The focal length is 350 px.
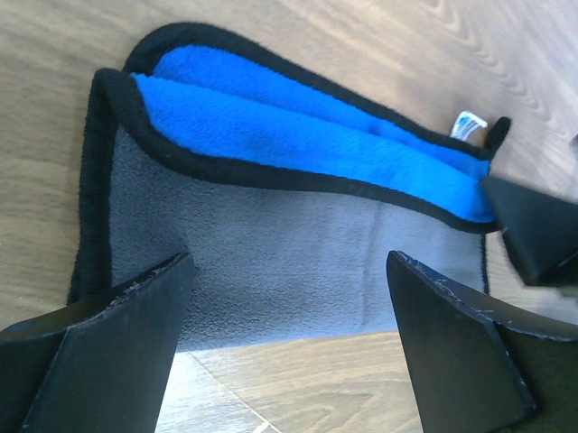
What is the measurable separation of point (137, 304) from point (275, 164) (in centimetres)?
8.8

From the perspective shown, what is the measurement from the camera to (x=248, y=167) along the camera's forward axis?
0.16 meters

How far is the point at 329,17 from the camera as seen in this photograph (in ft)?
0.59

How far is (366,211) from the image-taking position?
0.20 m

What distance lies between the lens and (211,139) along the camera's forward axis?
144 millimetres

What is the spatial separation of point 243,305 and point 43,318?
0.10 meters

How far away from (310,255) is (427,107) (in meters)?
0.13

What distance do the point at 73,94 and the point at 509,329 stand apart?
0.15m

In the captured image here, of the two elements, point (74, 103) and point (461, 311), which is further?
point (74, 103)

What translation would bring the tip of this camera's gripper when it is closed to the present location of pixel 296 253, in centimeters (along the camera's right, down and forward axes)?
(0.5, 0.3, 3.1)

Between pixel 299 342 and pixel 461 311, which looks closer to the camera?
pixel 461 311

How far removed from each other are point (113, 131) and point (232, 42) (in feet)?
0.21

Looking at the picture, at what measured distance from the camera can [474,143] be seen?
0.902 ft

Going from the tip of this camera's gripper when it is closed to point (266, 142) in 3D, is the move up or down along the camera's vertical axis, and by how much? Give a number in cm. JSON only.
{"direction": "up", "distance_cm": 5.0}

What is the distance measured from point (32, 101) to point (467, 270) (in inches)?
11.24

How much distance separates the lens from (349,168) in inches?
7.37

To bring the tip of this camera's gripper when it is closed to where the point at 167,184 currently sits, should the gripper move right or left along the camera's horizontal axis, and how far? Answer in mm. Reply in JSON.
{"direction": "left", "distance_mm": 47}

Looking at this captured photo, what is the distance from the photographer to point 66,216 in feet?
0.42

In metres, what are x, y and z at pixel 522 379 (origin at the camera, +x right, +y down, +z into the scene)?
(0.042, 0.030, 0.062)

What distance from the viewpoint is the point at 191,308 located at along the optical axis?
0.499 ft

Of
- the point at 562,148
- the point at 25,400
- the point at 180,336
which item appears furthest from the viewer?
the point at 562,148

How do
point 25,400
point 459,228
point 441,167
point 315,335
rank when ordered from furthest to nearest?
point 459,228, point 441,167, point 315,335, point 25,400

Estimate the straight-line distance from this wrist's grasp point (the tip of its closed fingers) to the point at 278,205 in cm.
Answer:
3.1

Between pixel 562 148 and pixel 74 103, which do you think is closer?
pixel 74 103

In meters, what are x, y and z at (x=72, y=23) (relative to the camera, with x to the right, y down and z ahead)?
(-0.074, -0.065, 0.119)

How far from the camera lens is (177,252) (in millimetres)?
147

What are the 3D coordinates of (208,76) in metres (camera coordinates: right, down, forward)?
(-0.034, -0.057, 0.146)
